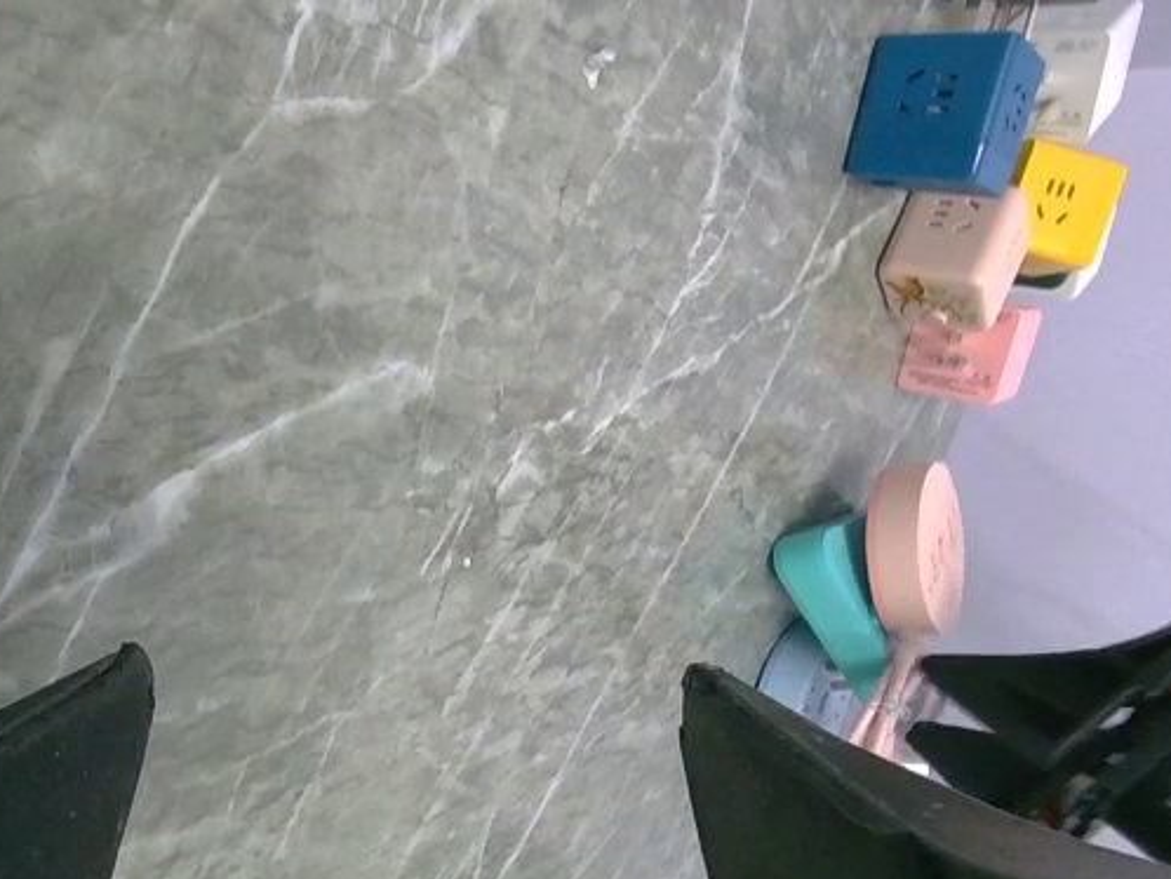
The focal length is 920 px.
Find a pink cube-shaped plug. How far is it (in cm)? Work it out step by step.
Position in the image: (958, 247)
Opposite edges: (882, 258), (1024, 258)
Apparent size = 1024 - 882 = 142 px
Real size ≈ 7.4 cm
Distance = focal length × real size / apparent size = 920 × 7.4 / 142 = 47.9 cm
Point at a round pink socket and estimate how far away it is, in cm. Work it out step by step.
Position in the image: (915, 541)
Opposite edges: (914, 464), (914, 635)
Apparent size = 635 - 464 = 171 px
Real size ≈ 9.4 cm
Distance = focal length × real size / apparent size = 920 × 9.4 / 171 = 50.6 cm
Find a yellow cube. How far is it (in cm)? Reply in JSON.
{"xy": [1073, 186], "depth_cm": 51.8}
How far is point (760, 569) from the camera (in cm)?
52.0
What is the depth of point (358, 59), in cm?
21.9
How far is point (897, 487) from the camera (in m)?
0.482
